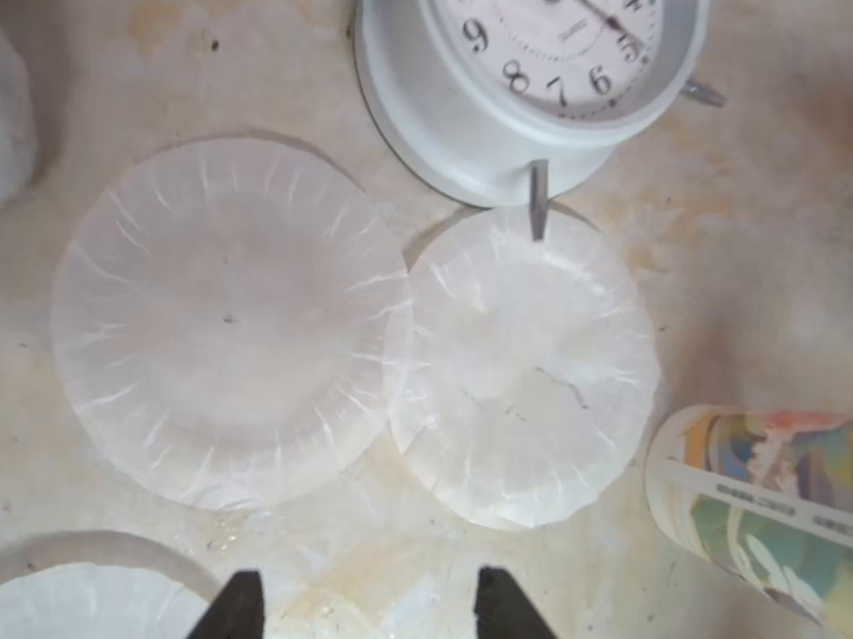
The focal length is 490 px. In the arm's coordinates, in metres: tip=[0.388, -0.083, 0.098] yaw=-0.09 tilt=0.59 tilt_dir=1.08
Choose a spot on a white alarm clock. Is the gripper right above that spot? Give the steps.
White alarm clock: at (531, 14)
Spot straight below the gripper: (310, 488)
Offset right in the picture ≈ 0.064 m
Offset up in the picture ≈ 0.146 m
Picture right, in the arm's axes = (cos(yaw), sin(yaw)) = (cos(-0.09), sin(-0.09)) = (0.996, -0.090)
Picture up, in the arm's axes = (-sin(yaw), cos(yaw)) = (0.090, 0.996)
Move = offset right · picture right + offset up · picture up = 0.064 · (0.996, -0.090) + 0.146 · (0.090, 0.996) = (0.077, 0.140) m
New position = tip + move = (0.388, -0.083) + (0.077, 0.140) = (0.465, 0.057) m
Length of the move = √(0.077² + 0.140²) = 0.160 m
Lined up (within 0.02 m)? 0.160 ≥ 0.02, so no
